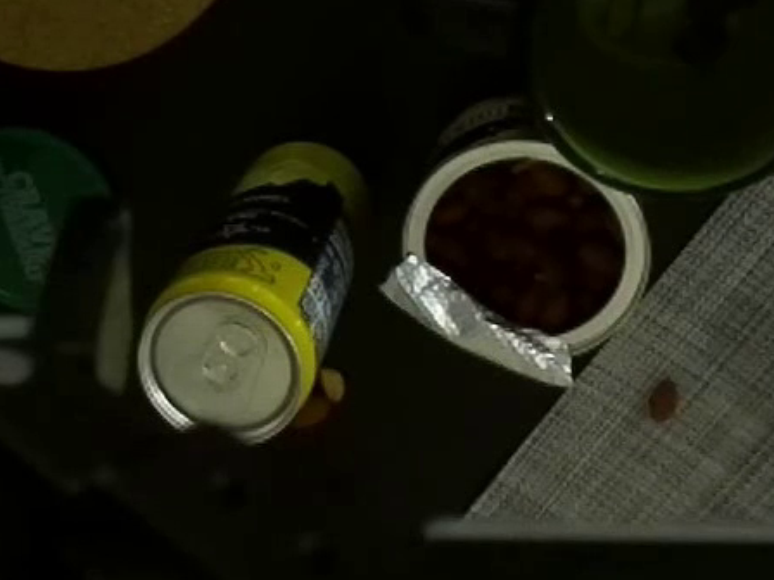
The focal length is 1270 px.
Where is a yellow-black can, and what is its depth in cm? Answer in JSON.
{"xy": [242, 315], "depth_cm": 39.0}
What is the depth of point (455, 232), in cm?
46.4
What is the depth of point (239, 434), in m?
0.407
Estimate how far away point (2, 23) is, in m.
0.540
